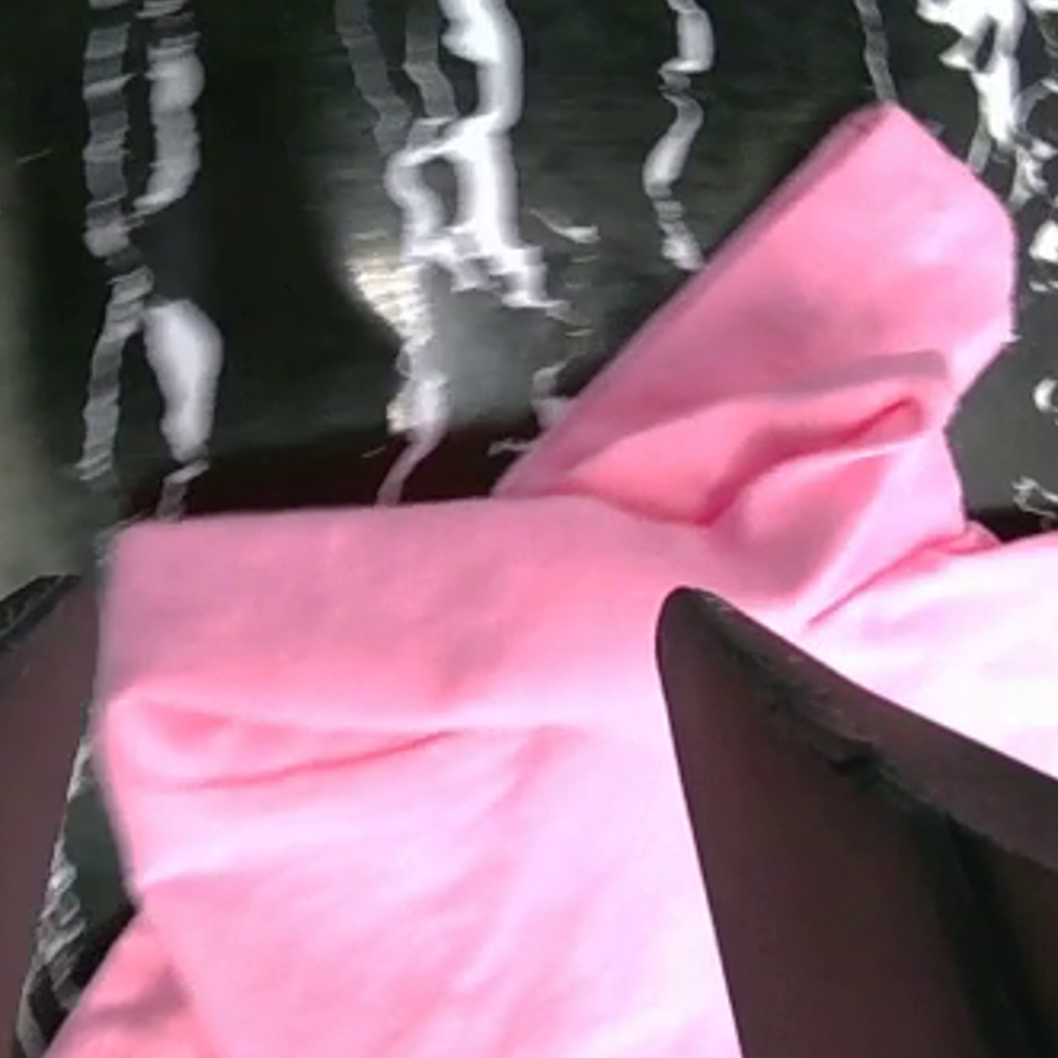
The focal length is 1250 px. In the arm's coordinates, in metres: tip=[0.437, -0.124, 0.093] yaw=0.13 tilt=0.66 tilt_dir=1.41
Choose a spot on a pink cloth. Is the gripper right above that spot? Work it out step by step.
Pink cloth: at (410, 979)
Where the gripper would land: (283, 463)
Gap right in the image ≈ 0.024 m
Gap up in the image ≈ -0.107 m
Image right, in the arm's axes = (cos(yaw), sin(yaw)) = (cos(0.13), sin(0.13)) = (0.992, 0.130)
Image up, in the arm's axes = (-sin(yaw), cos(yaw)) = (-0.130, 0.992)
Move = gap right × image right + gap up × image up = 0.024 × (0.992, 0.130) + (-0.107) × (-0.130, 0.992) = (0.038, -0.103) m
New position = tip + move = (0.437, -0.124) + (0.038, -0.103) = (0.475, -0.227) m
Distance to move = √(0.038² + (-0.103)²) = 0.110 m
Lined up (within 0.02 m)? 0.110 ≥ 0.02, so no
